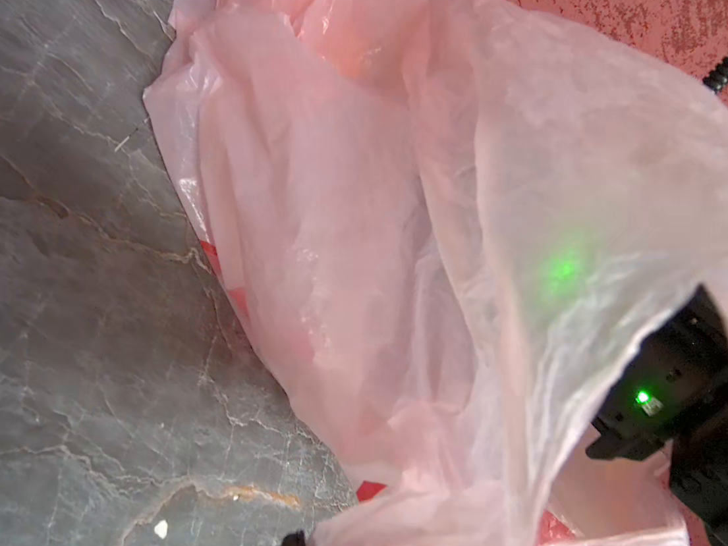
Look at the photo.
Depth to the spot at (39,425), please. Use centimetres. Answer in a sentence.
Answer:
The depth of the spot at (39,425) is 13.6 centimetres.
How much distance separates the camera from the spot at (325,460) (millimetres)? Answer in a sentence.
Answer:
The spot at (325,460) sits 248 millimetres from the camera.
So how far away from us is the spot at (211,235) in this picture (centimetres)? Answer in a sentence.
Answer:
From where the picture was taken, the spot at (211,235) is about 20.4 centimetres away.
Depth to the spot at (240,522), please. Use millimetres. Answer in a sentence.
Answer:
The spot at (240,522) sits 196 millimetres from the camera.
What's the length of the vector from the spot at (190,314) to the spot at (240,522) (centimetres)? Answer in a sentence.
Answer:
The Euclidean distance from the spot at (190,314) to the spot at (240,522) measures 9.4 centimetres.
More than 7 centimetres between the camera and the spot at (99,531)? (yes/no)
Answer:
yes
